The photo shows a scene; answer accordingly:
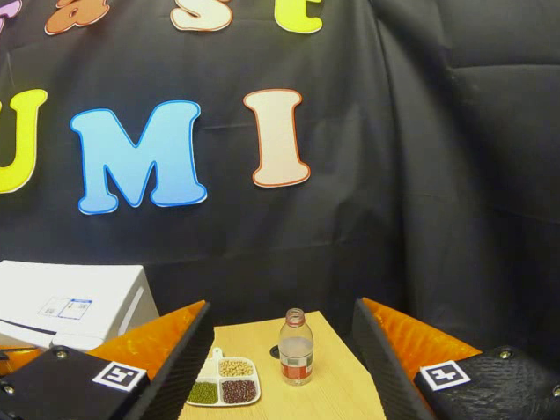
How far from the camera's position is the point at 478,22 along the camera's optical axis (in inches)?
15.84

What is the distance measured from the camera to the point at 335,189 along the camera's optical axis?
755 millimetres

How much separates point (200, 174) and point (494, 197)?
70.9 centimetres

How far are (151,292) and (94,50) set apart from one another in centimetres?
75.4

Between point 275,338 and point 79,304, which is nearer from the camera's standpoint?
point 79,304

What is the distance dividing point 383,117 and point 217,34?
538 millimetres

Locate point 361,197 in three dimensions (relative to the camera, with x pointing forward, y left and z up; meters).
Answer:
(0.753, -0.225, 0.037)

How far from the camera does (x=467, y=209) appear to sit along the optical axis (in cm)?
56.9

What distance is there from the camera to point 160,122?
0.61 meters

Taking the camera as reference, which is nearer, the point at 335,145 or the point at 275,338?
the point at 275,338

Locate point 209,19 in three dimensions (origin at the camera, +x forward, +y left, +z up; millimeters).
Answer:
(601, 204, 600)

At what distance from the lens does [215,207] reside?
0.69m

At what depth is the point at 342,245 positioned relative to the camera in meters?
0.78

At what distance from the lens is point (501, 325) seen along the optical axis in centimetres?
49.2

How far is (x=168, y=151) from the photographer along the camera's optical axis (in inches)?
24.87

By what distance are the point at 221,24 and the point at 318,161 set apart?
1.742 ft

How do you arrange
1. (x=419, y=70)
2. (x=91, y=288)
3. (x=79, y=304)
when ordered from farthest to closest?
(x=419, y=70)
(x=91, y=288)
(x=79, y=304)

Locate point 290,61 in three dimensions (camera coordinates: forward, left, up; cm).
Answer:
(68.7, -2.8, 47.1)

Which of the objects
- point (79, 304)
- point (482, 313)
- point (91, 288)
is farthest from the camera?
point (482, 313)

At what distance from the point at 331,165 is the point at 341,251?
0.905 feet

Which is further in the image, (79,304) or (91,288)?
(91,288)

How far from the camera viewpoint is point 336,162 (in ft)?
2.46

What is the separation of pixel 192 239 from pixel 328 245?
0.37 metres
